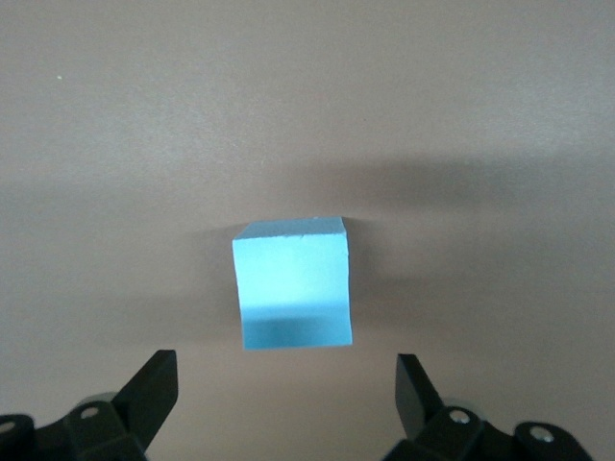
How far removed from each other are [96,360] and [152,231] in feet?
0.347

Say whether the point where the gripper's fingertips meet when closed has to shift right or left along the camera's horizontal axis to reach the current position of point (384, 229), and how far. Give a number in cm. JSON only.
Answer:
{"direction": "right", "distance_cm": 5.9}

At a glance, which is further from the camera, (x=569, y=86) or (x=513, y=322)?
(x=513, y=322)

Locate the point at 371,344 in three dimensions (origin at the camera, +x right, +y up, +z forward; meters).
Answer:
(0.042, -0.076, 0.259)

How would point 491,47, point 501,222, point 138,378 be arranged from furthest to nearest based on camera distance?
point 501,222 > point 491,47 > point 138,378

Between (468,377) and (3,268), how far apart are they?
331 mm

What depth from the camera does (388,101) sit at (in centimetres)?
22.7

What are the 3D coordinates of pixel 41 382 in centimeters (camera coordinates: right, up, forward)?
(-19.5, -10.8, 26.8)

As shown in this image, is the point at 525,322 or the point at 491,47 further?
the point at 525,322

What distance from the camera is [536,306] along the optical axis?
0.251 metres

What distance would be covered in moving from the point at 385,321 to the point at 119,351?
18.9 centimetres

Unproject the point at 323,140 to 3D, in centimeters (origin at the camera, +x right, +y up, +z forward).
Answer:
(0.8, 5.9, 23.2)

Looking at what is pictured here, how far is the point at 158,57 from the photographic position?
0.224m

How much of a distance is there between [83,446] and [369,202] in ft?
0.626

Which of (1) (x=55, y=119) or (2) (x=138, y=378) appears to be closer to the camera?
(2) (x=138, y=378)

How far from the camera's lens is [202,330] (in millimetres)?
259

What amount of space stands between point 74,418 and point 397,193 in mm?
198

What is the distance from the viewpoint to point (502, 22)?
217 millimetres

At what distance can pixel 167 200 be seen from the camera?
0.791ft

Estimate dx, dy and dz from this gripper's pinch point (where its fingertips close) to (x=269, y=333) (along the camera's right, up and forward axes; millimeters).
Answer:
(-11, 10, 32)

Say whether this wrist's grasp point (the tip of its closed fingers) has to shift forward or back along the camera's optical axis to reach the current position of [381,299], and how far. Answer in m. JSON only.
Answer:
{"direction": "forward", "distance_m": 0.088}

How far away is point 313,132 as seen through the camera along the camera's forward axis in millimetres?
231

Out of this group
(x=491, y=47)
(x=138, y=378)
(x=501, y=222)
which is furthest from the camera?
(x=501, y=222)

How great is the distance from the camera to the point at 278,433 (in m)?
0.274

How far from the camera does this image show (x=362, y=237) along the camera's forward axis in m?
0.244

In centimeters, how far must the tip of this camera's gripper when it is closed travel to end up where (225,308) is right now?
10.4

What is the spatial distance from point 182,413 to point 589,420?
0.971 feet
